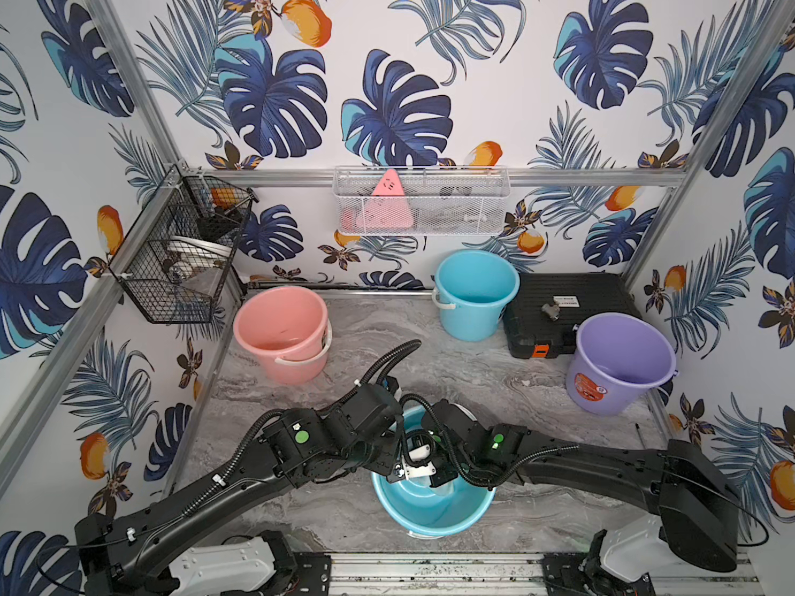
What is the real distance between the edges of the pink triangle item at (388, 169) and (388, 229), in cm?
13.3
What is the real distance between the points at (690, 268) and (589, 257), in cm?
26.9
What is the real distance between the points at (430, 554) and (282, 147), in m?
0.930
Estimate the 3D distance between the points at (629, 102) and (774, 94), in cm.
23.8
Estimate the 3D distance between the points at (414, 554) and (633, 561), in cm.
39.2
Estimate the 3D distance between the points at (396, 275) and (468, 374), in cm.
39.6
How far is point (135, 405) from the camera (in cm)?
81.6
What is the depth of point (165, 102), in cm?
83.3
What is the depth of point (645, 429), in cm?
96.2
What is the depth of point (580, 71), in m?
0.790
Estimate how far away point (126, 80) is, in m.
0.779
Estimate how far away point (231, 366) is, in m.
1.083
